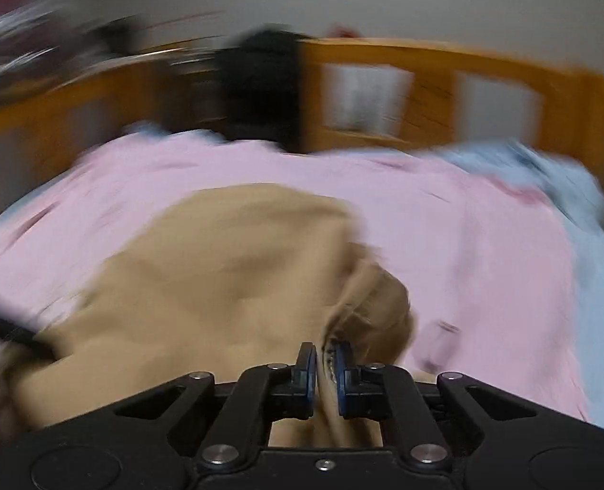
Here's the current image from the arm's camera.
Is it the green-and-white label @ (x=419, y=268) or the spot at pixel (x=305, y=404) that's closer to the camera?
I'd need a view that shows the green-and-white label, and this one doesn't.
Where in the image do you see the tan garment, and how far from the camera (in centimeters)?
(x=226, y=262), 27 centimeters
